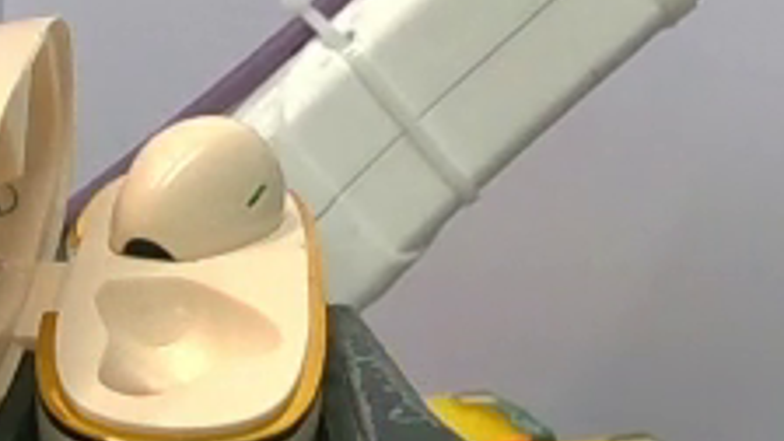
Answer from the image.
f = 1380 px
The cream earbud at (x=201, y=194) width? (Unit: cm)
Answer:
1.5 cm
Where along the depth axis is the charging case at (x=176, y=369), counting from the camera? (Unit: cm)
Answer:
10.8 cm
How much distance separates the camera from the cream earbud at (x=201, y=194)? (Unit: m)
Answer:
0.122 m
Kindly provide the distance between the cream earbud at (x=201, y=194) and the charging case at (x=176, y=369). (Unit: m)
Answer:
0.019 m
